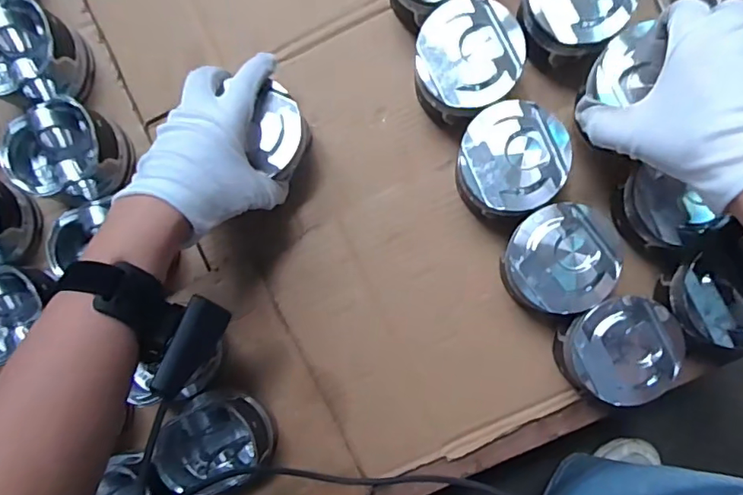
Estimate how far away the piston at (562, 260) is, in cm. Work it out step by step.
Edge pixels: (500, 260), (623, 260)
True span: about 10.2 cm
Span in the image = 623 - 500 = 123 px
Focal length: about 520 px
Depth = focal length * true span / span in the image = 520 * 10.2 / 123 = 43.1 cm
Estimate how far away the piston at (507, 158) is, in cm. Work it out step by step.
Edge pixels: (513, 99), (513, 218)
True span: about 9.8 cm
Span in the image = 218 - 99 = 119 px
Depth = focal length * true span / span in the image = 520 * 9.8 / 119 = 42.8 cm
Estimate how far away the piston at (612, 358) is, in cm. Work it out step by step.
Edge pixels: (554, 351), (686, 351)
True span: about 10.8 cm
Span in the image = 686 - 554 = 132 px
Depth = focal length * true span / span in the image = 520 * 10.8 / 132 = 42.5 cm
